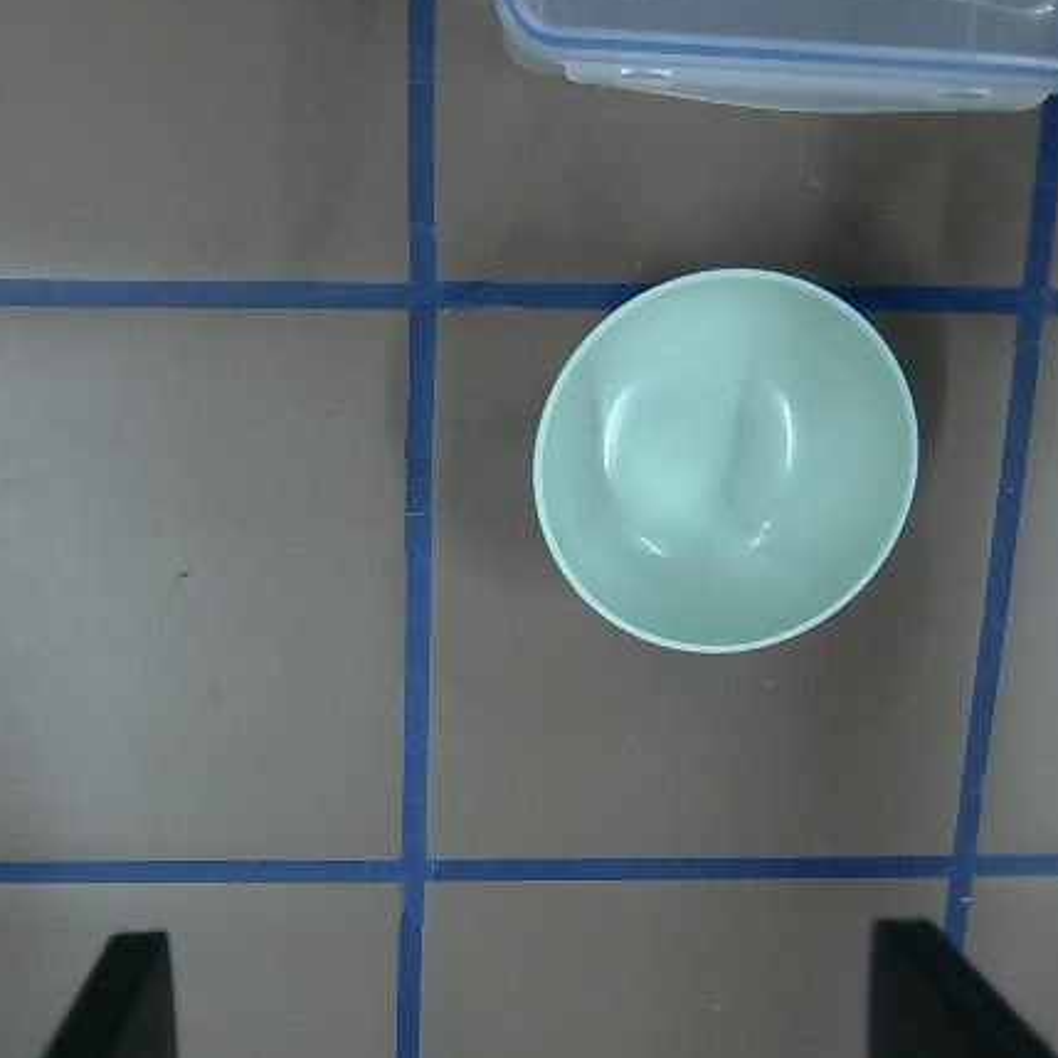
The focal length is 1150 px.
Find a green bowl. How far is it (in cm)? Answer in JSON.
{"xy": [728, 427], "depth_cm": 44.9}
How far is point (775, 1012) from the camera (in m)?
0.505
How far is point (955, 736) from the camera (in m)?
0.481
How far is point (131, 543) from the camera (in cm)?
45.3
